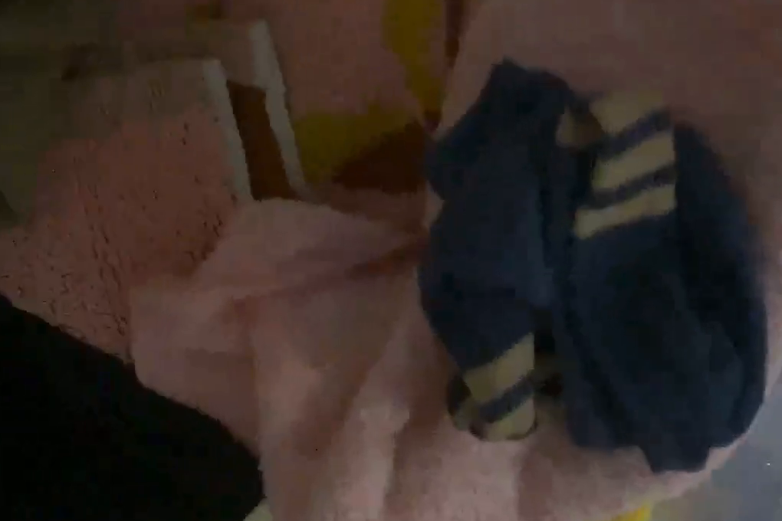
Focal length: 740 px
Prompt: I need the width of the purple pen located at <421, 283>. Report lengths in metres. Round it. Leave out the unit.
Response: not visible

